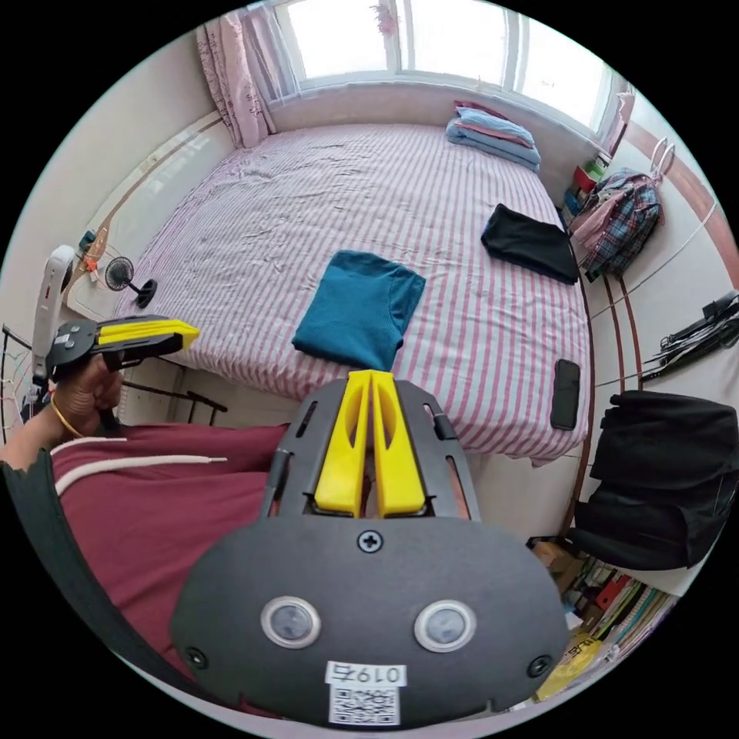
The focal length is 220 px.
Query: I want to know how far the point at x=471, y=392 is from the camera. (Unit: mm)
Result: 456 mm
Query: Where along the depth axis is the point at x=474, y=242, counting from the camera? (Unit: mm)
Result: 562 mm
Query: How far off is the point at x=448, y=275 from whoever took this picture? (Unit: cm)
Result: 53.9 cm
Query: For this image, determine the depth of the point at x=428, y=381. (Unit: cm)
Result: 47.4 cm
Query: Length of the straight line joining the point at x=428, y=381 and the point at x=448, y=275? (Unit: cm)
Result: 30.9 cm
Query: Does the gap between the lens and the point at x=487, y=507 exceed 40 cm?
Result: yes
